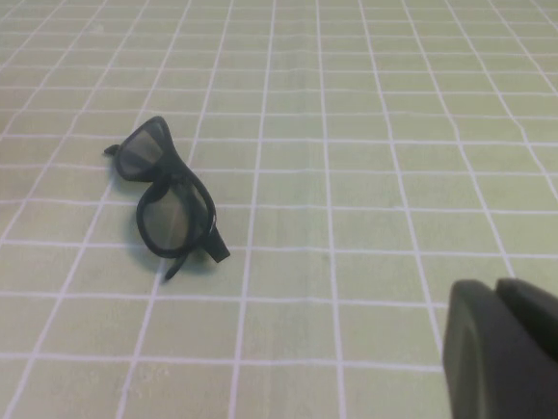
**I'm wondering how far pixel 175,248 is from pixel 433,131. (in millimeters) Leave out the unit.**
216

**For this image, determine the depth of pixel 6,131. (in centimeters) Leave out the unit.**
43.8

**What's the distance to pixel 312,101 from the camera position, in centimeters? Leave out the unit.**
47.3

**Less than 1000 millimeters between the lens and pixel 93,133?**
Yep.

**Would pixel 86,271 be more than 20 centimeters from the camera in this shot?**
Yep.

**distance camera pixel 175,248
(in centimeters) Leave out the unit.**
33.4

